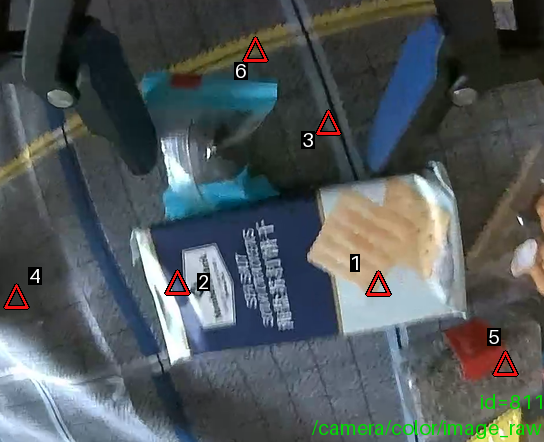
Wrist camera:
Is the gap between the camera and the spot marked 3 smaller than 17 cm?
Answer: yes
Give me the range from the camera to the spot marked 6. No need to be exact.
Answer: ~12 cm
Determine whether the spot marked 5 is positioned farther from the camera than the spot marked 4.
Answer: no
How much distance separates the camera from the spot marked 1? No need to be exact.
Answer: ~11 cm
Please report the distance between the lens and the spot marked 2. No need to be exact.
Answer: ~12 cm
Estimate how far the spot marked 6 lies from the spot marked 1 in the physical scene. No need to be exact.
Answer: ~9 cm
